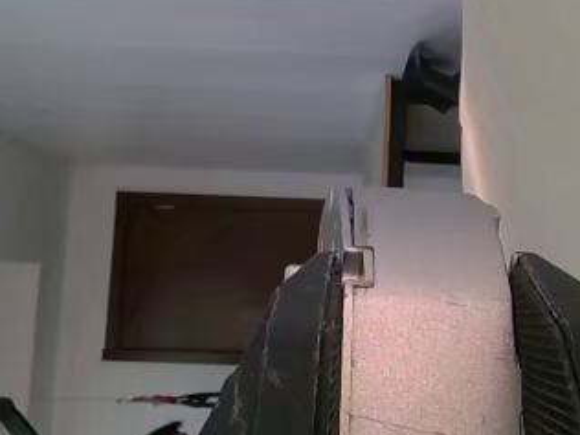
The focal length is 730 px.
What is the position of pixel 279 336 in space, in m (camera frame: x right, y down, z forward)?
(-0.001, 0.013, 0.081)

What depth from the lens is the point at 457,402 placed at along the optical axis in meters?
0.09

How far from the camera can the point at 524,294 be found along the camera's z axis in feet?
0.30

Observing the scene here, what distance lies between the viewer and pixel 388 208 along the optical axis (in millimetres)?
110

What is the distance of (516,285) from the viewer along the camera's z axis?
0.10 metres

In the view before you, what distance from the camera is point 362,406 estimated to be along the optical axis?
9.0 cm

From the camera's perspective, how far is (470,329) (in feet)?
0.31

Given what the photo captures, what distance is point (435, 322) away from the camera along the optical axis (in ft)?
0.31

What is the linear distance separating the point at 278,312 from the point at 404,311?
1.9 centimetres

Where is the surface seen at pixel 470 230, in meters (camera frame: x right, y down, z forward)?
(0.027, 0.002, 0.106)

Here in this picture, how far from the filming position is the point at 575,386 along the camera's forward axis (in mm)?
75

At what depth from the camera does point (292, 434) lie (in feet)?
0.23

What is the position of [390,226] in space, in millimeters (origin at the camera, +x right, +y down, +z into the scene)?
(15, 1, 107)
